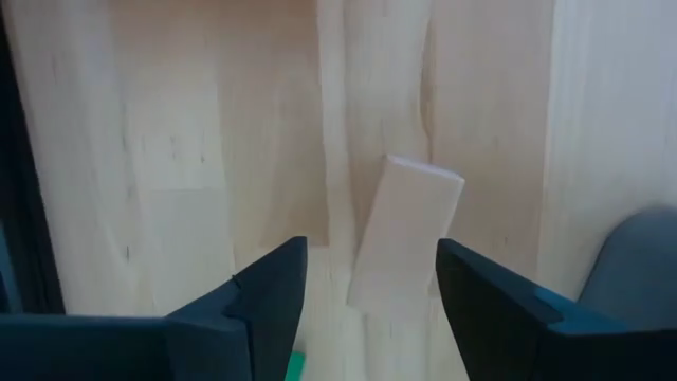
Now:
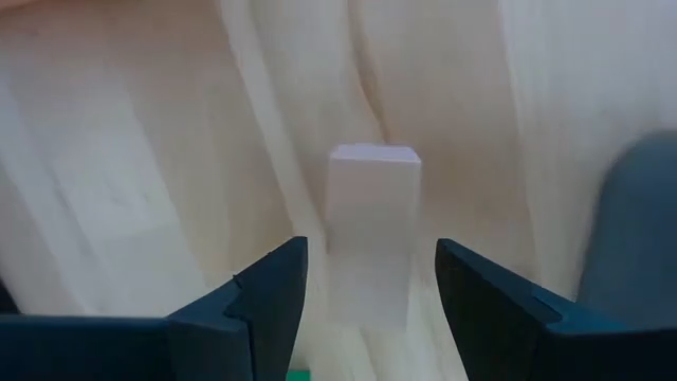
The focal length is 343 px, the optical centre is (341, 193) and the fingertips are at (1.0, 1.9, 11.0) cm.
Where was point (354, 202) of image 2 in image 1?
[401, 205]
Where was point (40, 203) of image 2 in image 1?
[105, 144]
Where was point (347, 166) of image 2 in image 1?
[402, 172]
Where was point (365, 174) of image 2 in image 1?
[415, 182]
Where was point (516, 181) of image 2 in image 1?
[533, 219]
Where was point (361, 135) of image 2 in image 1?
[408, 150]
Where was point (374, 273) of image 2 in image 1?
[401, 270]
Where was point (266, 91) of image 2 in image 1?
[337, 92]
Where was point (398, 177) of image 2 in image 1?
[439, 191]
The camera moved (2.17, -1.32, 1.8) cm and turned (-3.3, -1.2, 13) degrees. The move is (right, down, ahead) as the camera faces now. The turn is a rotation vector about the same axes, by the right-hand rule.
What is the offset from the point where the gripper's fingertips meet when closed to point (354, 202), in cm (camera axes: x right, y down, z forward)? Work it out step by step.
In image 1: (401, 205)
Lens distortion: small
Without the rotation = (401, 205) rotated by (3.3, 1.2, -13) degrees = (407, 171)
Disparity in x = 407 − 354 = 53 px
Pixels from centre = 407 − 341 = 66 px
Depth = (focal length × move right − pixels from centre × move ahead) ÷ disparity = (343 × 2.17 − 66 × 1.8) ÷ 53 = (744.31 − 118.8) ÷ 53 = 625.51 ÷ 53 = 11.8 cm
Right of the camera = (x − centre x) × depth ÷ focal length = (354 − 341) × 11.8 ÷ 343 = 0.4 cm
Down from the camera = (y − centre y) × depth ÷ focal length = (202 − 193) × 11.8 ÷ 343 = 0.3 cm
Offset = (right, down, depth) − fingertips = (0.4, 0.3, 11.8) − (1.0, 1.9, 11.0) = (-0.6, -1.6, 0.8) cm
Between the fingers? maybe
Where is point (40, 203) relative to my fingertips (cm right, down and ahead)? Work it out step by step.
In image 1: (105, 144)
Lens distortion: small
Without the rotation = (105, 144) rotated by (3.3, 1.2, -13) degrees = (107, 178)
Disparity in x = 107 − 40 = 67 px
Pixels from centre = 107 − 341 = -234 px
Depth = (focal length × move right − pixels from centre × move ahead) ÷ disparity = (343 × 2.17 − (-234) × 1.8) ÷ 67 = (744.31 − (-421.2)) ÷ 67 = 1165.51 ÷ 67 = 17.4 cm
Right of the camera ≈ -15.5 cm
Down from the camera ≈ 0.5 cm
Offset = (right, down, depth) − fingertips = (-15.5, 0.5, 17.4) − (1.0, 1.9, 11.0) = (-16.5, -1.4, 6.4) cm
Between the fingers? no
